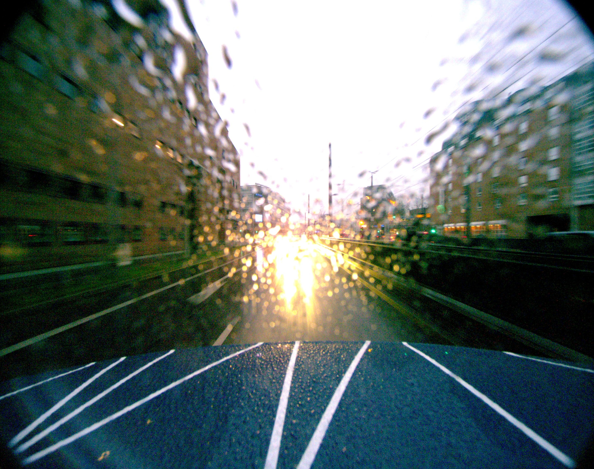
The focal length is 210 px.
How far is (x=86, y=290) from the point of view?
6.64 meters

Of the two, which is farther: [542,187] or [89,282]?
[542,187]

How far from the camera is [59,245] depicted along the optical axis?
28.6 ft

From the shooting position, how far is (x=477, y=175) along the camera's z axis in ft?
133

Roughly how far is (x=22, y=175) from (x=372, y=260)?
1293 cm

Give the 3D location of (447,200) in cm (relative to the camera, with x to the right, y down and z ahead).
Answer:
(3517, -869, 4924)

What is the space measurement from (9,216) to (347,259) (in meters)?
13.0

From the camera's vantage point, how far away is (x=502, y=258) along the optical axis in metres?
11.8

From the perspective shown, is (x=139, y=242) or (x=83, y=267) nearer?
(x=83, y=267)

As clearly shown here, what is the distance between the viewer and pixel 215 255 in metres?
17.0

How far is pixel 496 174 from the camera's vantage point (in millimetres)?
36799

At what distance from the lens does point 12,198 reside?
7.31m

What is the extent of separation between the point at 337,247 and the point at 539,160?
125 ft

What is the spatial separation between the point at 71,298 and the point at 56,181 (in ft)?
19.9

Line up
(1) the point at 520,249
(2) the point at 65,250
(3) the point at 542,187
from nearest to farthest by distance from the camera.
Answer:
(2) the point at 65,250 → (1) the point at 520,249 → (3) the point at 542,187

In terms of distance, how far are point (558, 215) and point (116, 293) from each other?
5075 centimetres

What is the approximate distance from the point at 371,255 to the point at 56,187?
506 inches

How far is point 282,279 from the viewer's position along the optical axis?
7.82 metres

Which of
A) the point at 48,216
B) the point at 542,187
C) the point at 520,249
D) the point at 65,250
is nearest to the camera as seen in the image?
the point at 48,216

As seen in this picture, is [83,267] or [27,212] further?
[83,267]

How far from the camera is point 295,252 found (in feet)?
51.9

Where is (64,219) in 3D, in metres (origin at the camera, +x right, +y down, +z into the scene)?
(-9.99, -0.72, 8.90)

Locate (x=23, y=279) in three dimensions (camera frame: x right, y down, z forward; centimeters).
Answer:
(-1003, 156, 761)
